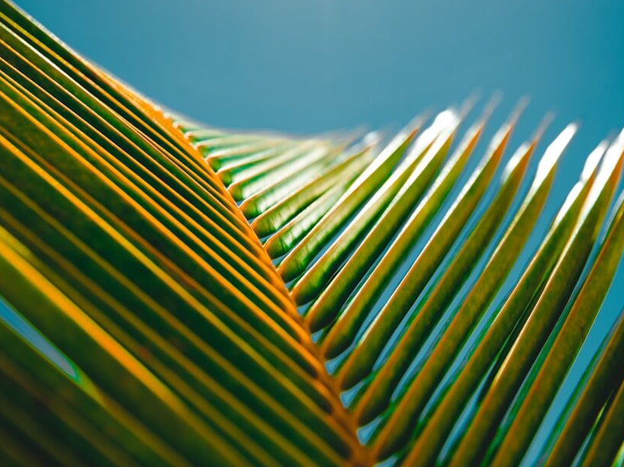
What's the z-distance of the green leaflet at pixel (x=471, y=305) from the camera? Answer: 23.2 in
